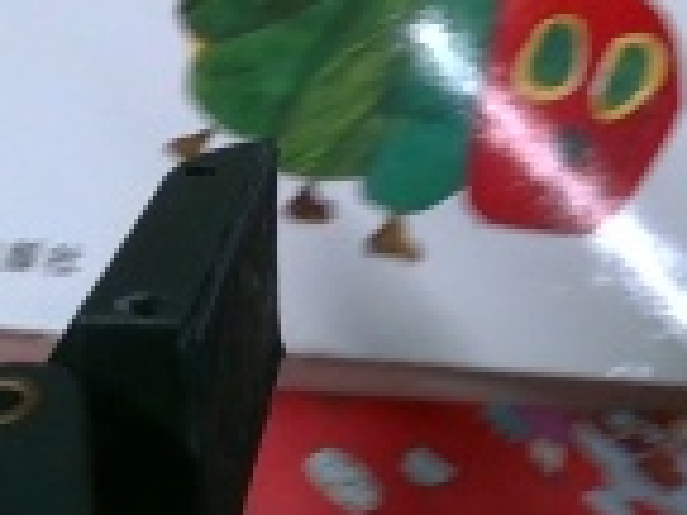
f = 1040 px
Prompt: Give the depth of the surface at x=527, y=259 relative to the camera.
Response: In camera coordinates, the surface at x=527, y=259 has a depth of 12.2 centimetres.

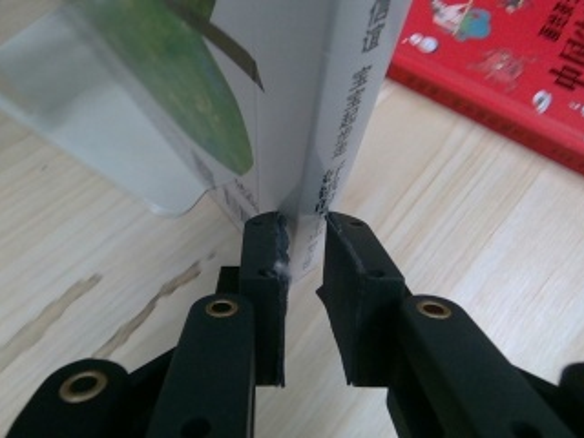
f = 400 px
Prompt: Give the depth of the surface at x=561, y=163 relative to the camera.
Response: In camera coordinates, the surface at x=561, y=163 has a depth of 18.0 centimetres.

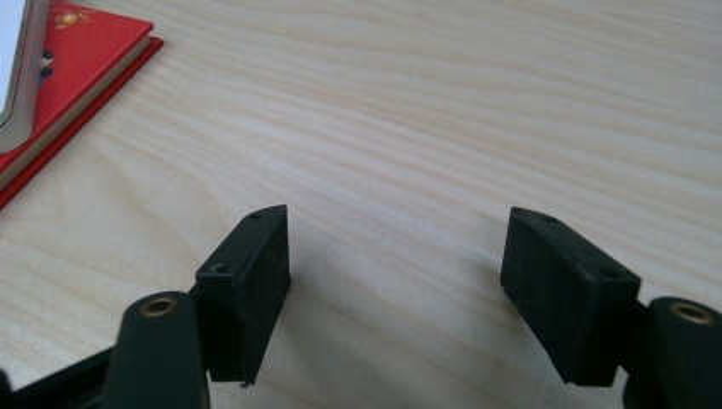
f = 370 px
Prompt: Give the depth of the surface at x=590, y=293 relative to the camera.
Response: In camera coordinates, the surface at x=590, y=293 has a depth of 6.3 centimetres.

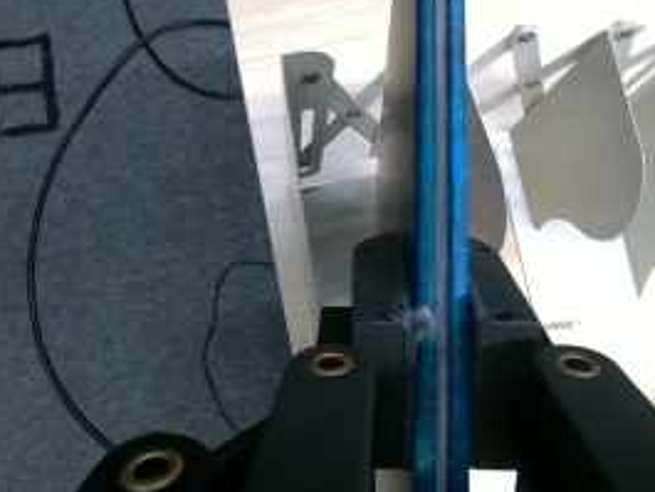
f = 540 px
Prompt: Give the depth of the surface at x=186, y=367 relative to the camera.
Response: In camera coordinates, the surface at x=186, y=367 has a depth of 97.1 centimetres.

